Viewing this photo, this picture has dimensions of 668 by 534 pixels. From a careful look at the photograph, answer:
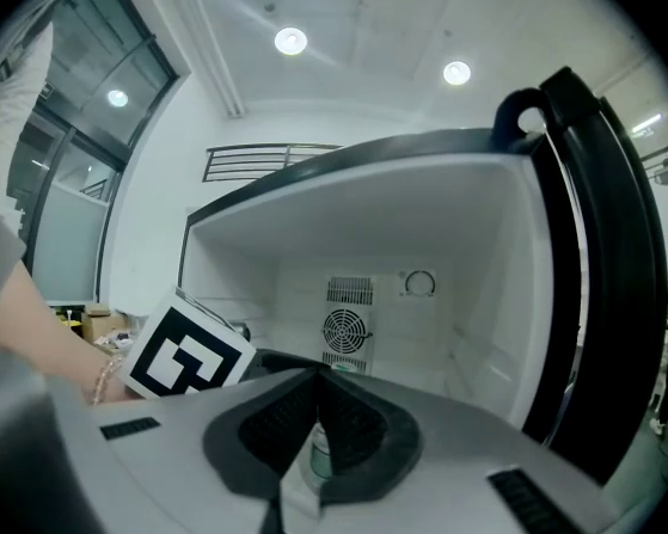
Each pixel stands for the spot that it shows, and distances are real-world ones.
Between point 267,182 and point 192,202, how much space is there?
3.426 metres

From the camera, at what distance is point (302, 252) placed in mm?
313

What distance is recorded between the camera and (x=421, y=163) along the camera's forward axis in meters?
0.093

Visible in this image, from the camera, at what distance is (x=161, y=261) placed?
6.702 feet

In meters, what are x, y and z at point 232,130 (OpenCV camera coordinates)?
(-2.037, -2.874, 2.947)

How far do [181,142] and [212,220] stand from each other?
11.575 ft

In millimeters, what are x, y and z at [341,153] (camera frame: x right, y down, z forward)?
(6, -81, 118)

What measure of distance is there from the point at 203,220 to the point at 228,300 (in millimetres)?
147

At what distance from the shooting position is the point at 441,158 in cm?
8.8

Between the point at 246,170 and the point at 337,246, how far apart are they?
3428mm

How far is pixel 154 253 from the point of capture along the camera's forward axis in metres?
1.895

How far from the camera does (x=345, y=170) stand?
0.115 metres

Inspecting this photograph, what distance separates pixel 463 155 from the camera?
83 millimetres

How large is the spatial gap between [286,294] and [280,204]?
26.1 centimetres

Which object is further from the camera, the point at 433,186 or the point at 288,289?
the point at 288,289

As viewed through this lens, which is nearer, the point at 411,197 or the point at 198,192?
the point at 411,197

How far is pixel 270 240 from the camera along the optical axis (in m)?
0.254

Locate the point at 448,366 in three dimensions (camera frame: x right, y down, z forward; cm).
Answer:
(16.2, 13.5, 20.8)

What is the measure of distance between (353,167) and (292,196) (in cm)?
5.5

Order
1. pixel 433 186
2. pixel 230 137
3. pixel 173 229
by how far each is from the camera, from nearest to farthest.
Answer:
pixel 433 186 → pixel 173 229 → pixel 230 137

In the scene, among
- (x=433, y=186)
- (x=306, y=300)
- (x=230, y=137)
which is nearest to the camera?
(x=433, y=186)

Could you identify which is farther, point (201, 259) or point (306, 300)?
point (306, 300)

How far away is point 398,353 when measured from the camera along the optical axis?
26.1 cm
